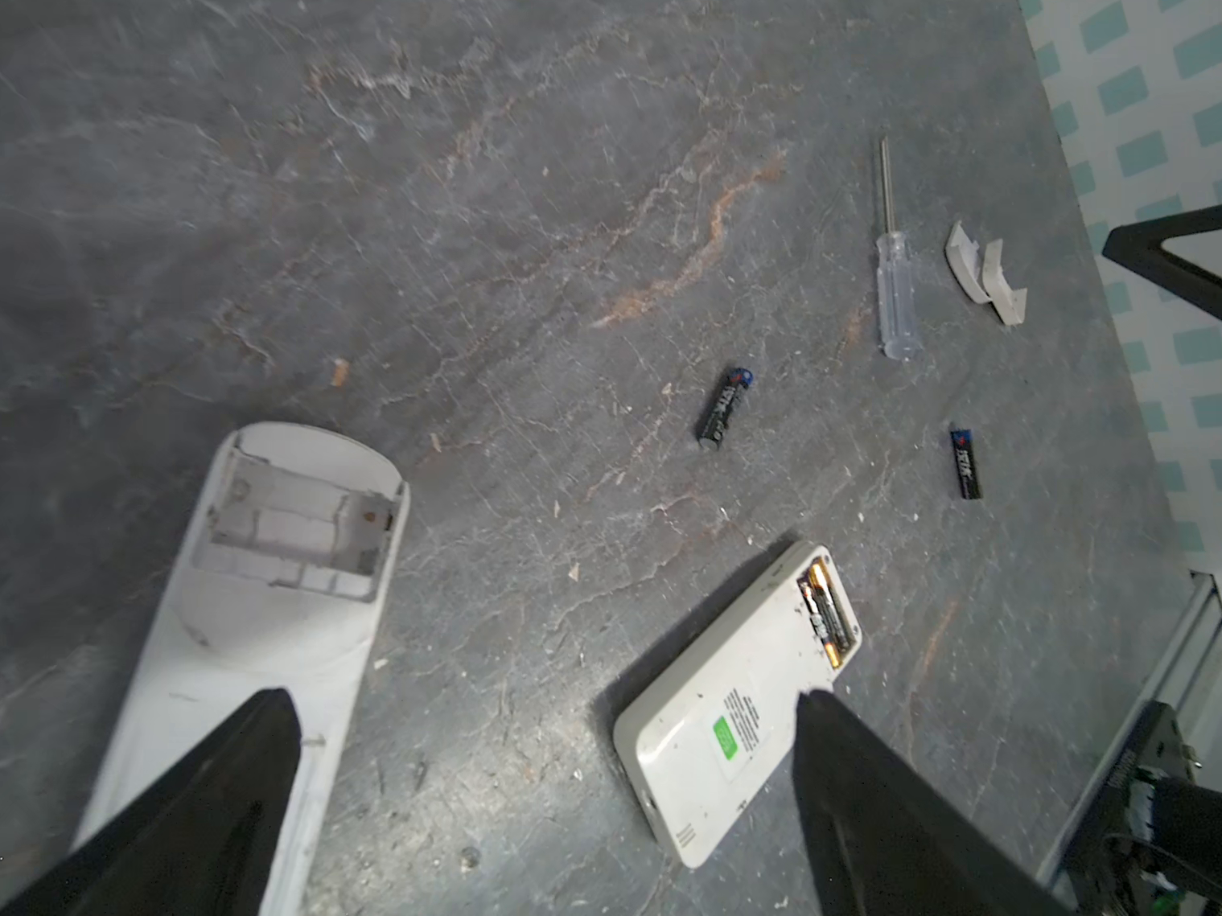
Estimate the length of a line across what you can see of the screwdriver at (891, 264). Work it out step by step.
Actual span ≈ 12.0 cm
Opposite edges: (880, 174), (903, 360)
Span in the image = √((903 - 880)² + (360 - 174)²) = 187 px
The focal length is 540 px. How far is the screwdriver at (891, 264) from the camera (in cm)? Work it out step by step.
Depth = focal length × actual span / span in the image = 540 × 12.0 / 187 = 34.7 cm
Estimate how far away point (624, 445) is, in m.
0.231
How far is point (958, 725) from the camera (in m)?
0.313
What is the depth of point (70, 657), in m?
0.141
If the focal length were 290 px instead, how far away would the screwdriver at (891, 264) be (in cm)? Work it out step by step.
Depth = focal length × actual span / span in the image = 290 × 12.0 / 187 = 18.6 cm
